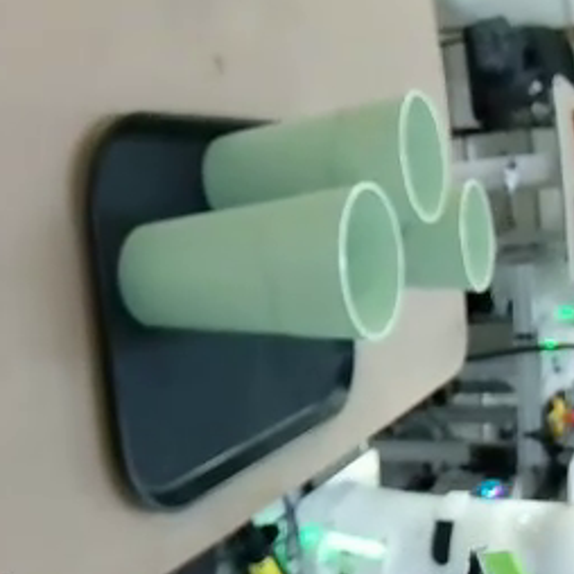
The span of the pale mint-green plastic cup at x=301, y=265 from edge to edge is 7.2 cm.
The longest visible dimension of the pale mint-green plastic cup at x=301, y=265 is 17.2 cm.
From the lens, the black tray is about 58.5 cm away.
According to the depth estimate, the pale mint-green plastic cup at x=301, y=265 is 43.2 cm from the camera.
